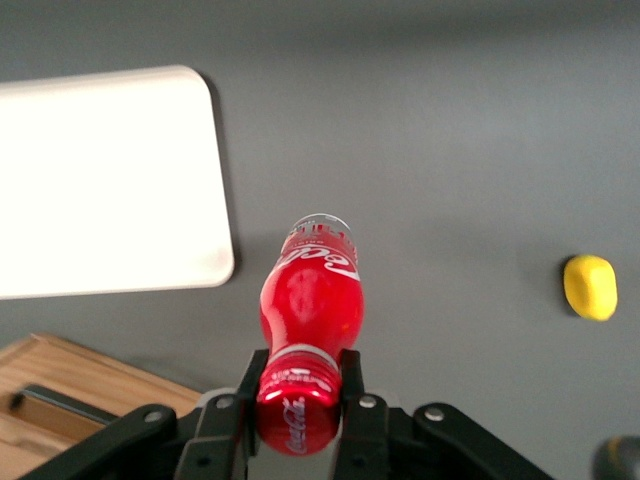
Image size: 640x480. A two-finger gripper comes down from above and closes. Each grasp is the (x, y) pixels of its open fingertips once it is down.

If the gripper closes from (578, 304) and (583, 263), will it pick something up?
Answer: No

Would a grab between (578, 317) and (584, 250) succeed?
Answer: Yes

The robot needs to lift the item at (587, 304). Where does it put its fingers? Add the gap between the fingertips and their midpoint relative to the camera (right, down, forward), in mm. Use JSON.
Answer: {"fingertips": [[554, 294], [617, 277]], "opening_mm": 76, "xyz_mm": [324, 57, 473]}

